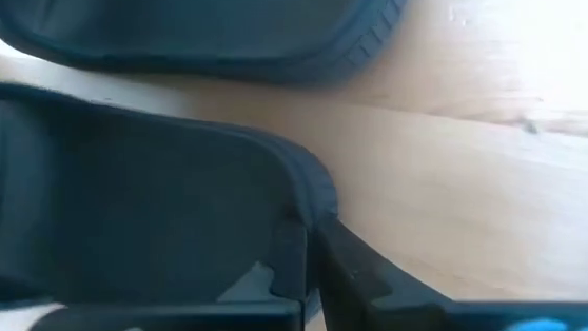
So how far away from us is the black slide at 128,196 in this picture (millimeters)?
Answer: Roughly 145 millimeters.
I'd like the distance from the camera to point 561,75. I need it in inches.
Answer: Estimated at 3.8 inches.
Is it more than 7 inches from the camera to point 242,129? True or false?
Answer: False
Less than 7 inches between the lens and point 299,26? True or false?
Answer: True
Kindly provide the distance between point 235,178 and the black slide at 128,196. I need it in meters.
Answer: Roughly 0.053 meters.
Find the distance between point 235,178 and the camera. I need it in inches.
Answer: Maybe 5.0 inches.
